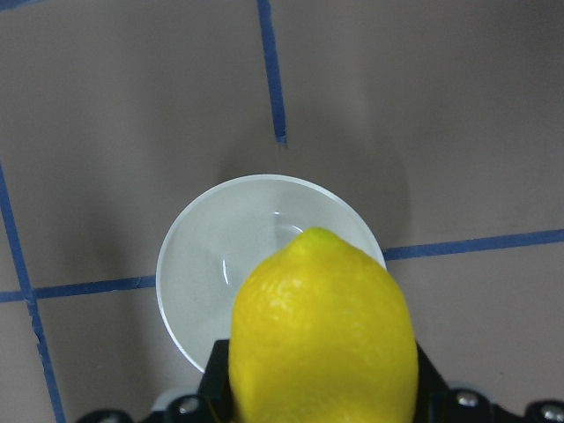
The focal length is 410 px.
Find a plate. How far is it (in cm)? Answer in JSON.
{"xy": [243, 219], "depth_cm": 32.5}
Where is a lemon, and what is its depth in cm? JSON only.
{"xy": [323, 347], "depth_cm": 10.8}
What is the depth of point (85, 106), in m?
0.331
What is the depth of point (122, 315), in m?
0.358
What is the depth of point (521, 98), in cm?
29.8
